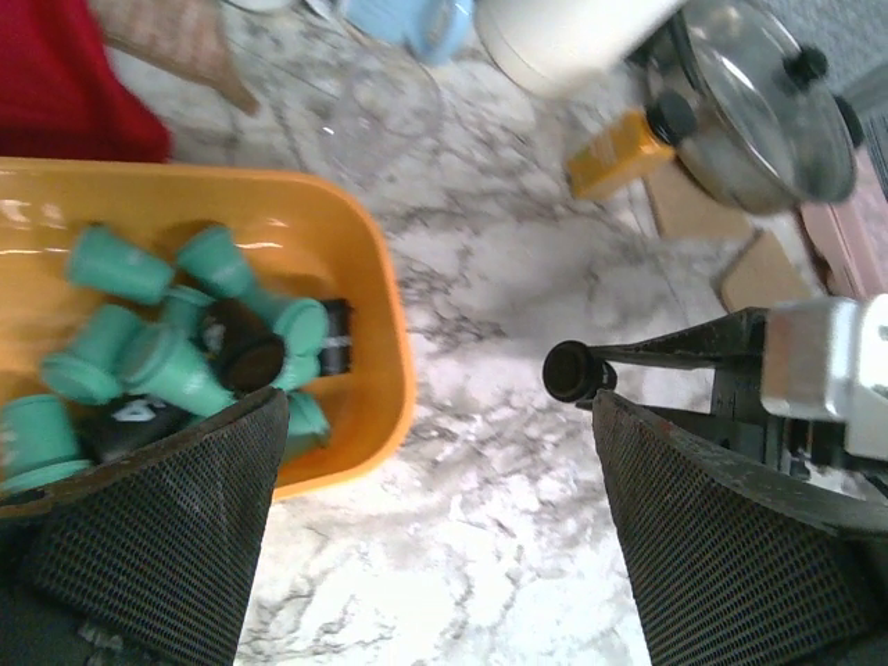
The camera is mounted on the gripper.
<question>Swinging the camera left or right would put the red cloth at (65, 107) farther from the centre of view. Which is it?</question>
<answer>right</answer>
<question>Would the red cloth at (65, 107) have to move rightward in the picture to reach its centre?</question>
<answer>yes</answer>
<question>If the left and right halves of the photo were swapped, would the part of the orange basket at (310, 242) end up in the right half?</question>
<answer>yes</answer>
